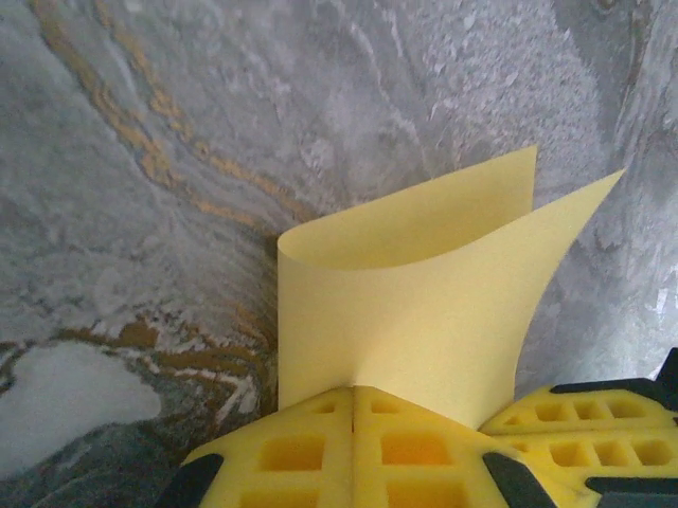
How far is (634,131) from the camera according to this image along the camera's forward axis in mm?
173

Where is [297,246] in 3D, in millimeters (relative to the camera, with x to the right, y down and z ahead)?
(-9, -2, 76)

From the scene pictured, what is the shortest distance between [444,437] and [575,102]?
0.117 meters

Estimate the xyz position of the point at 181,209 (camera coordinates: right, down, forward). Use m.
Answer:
(-0.024, -0.007, 0.061)

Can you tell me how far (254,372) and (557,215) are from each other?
0.388 ft

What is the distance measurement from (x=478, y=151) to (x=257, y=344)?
71 millimetres

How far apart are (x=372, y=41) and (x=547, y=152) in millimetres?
79

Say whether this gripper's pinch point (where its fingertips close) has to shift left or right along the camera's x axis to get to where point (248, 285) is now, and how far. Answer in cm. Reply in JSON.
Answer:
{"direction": "left", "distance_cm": 1.8}

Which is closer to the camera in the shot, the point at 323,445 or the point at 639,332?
the point at 323,445

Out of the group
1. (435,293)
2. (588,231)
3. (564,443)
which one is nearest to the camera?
(435,293)

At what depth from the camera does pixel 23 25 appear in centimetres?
4.5

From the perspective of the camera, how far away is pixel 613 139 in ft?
0.528

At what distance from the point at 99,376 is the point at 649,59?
0.210 meters

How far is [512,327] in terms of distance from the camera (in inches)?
5.56

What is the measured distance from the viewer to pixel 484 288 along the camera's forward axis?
0.395 ft

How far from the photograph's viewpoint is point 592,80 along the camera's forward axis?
13.6cm

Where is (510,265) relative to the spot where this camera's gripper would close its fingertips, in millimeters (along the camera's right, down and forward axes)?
(50, -32, 34)

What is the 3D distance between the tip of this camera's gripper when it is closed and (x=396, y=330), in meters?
0.021

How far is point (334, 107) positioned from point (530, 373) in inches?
5.67

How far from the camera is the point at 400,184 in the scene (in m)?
0.090

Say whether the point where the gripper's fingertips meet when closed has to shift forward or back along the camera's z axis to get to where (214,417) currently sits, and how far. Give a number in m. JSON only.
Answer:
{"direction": "back", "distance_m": 0.019}

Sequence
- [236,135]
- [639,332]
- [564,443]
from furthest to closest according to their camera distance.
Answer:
[639,332] > [564,443] > [236,135]

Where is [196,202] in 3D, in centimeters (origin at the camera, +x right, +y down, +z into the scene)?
(-2.2, -0.8, 6.2)

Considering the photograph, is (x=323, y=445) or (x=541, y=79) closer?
(x=323, y=445)

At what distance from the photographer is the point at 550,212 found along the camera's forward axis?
0.139 metres

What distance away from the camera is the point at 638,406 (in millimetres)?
143
